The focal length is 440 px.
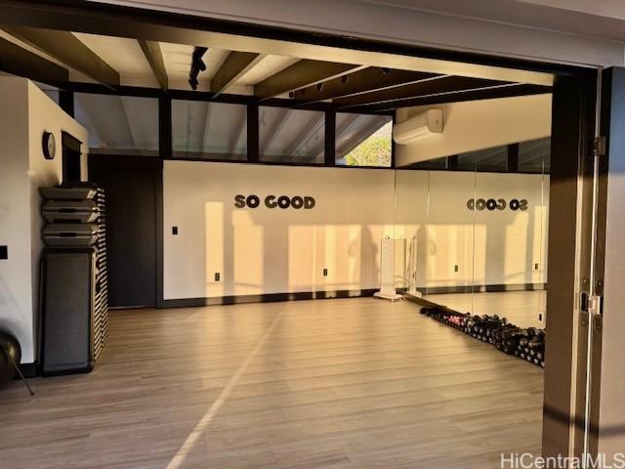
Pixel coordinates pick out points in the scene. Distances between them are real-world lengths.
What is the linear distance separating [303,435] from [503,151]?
397 centimetres

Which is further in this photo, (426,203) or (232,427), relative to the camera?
(426,203)

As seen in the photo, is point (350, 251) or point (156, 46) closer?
point (156, 46)

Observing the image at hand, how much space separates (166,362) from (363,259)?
13.3 feet

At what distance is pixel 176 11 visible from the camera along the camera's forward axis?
55.5 inches

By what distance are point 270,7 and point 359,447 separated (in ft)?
7.89

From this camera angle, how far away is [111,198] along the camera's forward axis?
20.6ft

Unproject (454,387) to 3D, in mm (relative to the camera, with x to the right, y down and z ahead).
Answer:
(1166, 1254, 3617)

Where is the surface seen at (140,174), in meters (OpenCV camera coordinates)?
(-2.48, -0.86, 6.34)

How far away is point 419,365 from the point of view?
412 centimetres

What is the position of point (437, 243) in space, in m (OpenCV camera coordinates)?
(1.88, 0.14, 6.61)

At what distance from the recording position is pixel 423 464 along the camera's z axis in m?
2.48

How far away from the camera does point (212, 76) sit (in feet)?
19.4

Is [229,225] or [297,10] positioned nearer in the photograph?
[297,10]

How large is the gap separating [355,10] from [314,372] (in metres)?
3.09

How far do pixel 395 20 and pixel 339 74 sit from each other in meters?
2.68

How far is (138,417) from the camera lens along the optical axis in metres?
3.04

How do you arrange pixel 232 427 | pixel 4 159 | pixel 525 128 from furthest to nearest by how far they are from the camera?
pixel 525 128, pixel 4 159, pixel 232 427

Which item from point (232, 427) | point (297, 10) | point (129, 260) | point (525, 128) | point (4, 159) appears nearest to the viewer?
point (297, 10)

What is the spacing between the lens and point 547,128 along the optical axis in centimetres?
435

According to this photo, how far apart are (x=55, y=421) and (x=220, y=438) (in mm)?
1174

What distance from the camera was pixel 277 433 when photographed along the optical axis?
9.29ft

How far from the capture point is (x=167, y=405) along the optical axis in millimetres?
3223
